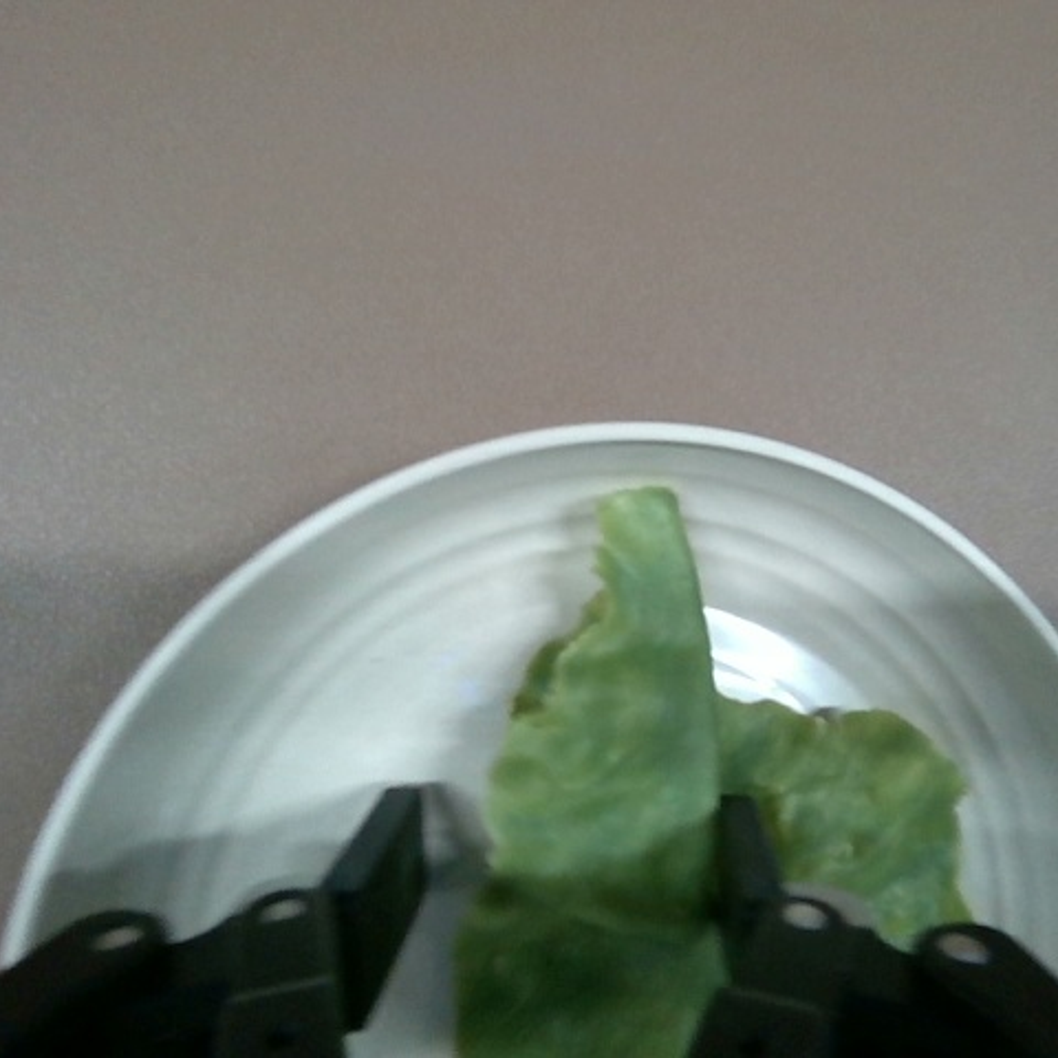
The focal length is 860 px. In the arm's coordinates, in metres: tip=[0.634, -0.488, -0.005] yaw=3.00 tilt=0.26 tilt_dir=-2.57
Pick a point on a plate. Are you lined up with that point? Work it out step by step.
Plate: pixel (311, 662)
Where the gripper would land: (570, 861)
Gap right in the picture ≈ -0.046 m
Gap up in the picture ≈ 0.040 m
Picture right, in the arm's axes = (cos(yaw), sin(yaw)) = (cos(3.00), sin(3.00)) = (-0.990, 0.141)
Picture up, in the arm's axes = (-sin(yaw), cos(yaw)) = (-0.141, -0.990)
Move = gap right × picture right + gap up × picture up = -0.046 × (-0.990, 0.141) + 0.040 × (-0.141, -0.990) = (0.040, -0.046) m
New position = tip + move = (0.634, -0.488) + (0.040, -0.046) = (0.674, -0.534) m
Distance to move = √(0.040² + (-0.046)²) = 0.061 m
Lined up (within 0.02 m)? 0.061 ≥ 0.02, so no
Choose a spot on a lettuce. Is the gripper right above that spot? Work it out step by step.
Lettuce: pixel (620, 752)
Where the gripper would land: (570, 861)
Gap right in the picture ≈ 0.006 m
Gap up in the picture ≈ 0.025 m
Picture right, in the arm's axes = (cos(yaw), sin(yaw)) = (cos(3.00), sin(3.00)) = (-0.990, 0.141)
Picture up, in the arm's axes = (-sin(yaw), cos(yaw)) = (-0.141, -0.990)
Move = gap right × picture right + gap up × picture up = 0.006 × (-0.990, 0.141) + 0.025 × (-0.141, -0.990) = (-0.009, -0.024) m
New position = tip + move = (0.634, -0.488) + (-0.009, -0.024) = (0.625, -0.512) m
Distance to move = √((-0.009)² + (-0.024)²) = 0.026 m
Lined up (within 0.02 m)? 0.026 ≥ 0.02, so no
